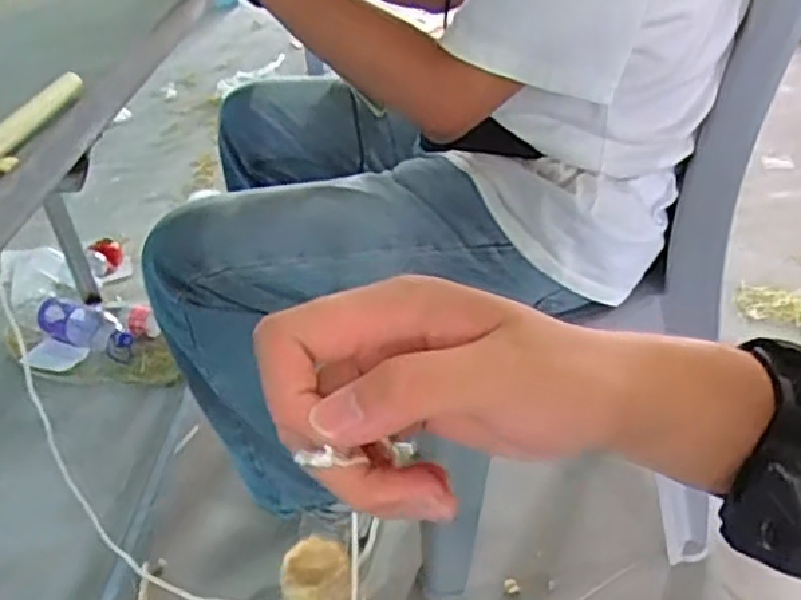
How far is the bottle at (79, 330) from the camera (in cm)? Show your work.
Opposite edges: (36, 316), (134, 339)
Real span ≈ 21.1 cm
Span in pixels = √((134 − 36)² + (339 − 316)²) = 101 px
Focal length ≈ 800 px
Depth = focal length × real span ÷ span in pixels = 800 × 21.1 ÷ 101 = 167.1 cm
